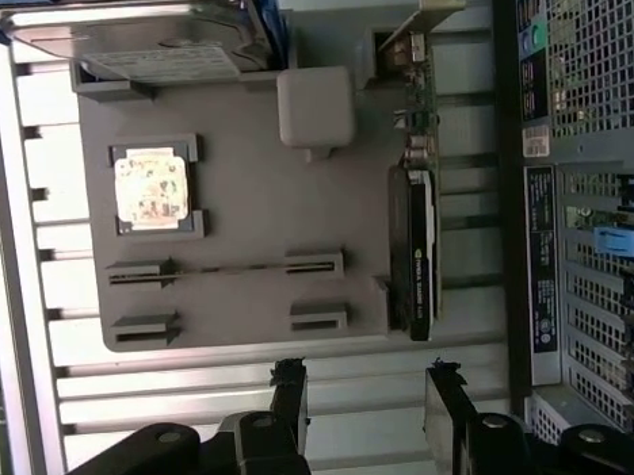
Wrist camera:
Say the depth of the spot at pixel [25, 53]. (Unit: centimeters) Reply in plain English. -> From the viewpoint of this photo, the spot at pixel [25, 53] is 34.0 cm away.
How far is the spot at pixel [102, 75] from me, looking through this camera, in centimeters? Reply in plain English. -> In this image, the depth of the spot at pixel [102, 75] is roughly 28.3 cm.
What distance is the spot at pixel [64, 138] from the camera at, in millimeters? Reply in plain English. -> Looking through the camera, the spot at pixel [64, 138] is about 346 mm away.
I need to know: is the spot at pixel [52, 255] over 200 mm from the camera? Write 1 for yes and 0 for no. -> 1
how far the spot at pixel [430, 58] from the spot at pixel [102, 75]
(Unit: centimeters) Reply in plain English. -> The Euclidean distance from the spot at pixel [430, 58] to the spot at pixel [102, 75] measures 17.1 cm.
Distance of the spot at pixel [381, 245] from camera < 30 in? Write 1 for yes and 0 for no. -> 1
